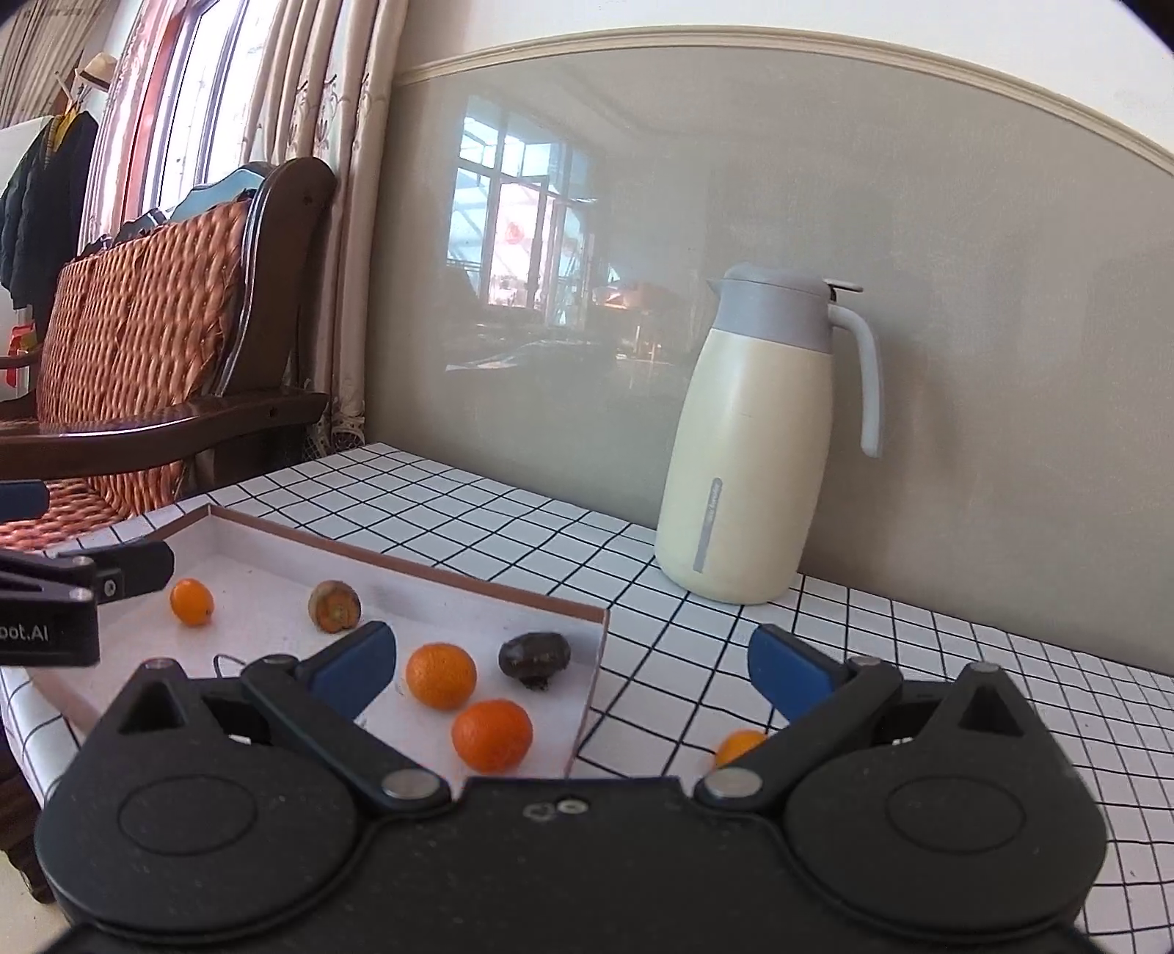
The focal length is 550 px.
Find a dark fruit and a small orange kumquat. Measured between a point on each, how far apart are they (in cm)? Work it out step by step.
Dark fruit: at (535, 657), depth ≈ 31.2 cm
Small orange kumquat: at (191, 601), depth ≈ 29.9 cm
Gap across the image ≈ 23.5 cm
Depth gap = 31.2 - 29.9 = 1.3 cm
Distance = sqrt(gap across the image^2 + depth gap^2) = sqrt(23.5^2 + 1.3^2) = 23.5 cm
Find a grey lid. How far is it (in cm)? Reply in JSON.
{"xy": [773, 304], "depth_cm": 37.7}
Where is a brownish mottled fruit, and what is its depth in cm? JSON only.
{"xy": [334, 605], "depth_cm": 33.3}
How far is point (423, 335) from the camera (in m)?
0.710
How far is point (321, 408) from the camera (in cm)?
71.2
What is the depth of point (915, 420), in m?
0.457
